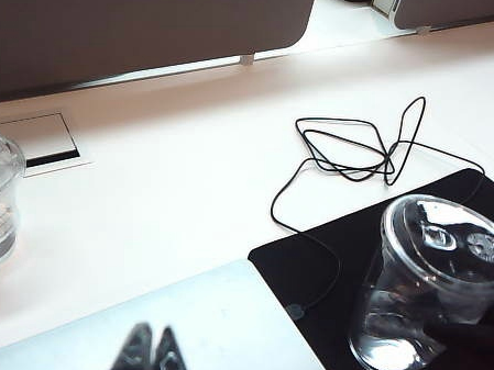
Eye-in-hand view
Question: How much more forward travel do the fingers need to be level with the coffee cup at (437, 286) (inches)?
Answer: 7.0 in

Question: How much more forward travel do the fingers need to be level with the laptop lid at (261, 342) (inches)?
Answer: 8.8 in

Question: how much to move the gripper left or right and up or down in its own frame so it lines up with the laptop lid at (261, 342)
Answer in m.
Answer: right 0.055 m, down 0.270 m

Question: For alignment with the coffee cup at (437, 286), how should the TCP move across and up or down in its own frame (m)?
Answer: right 0.159 m, down 0.160 m

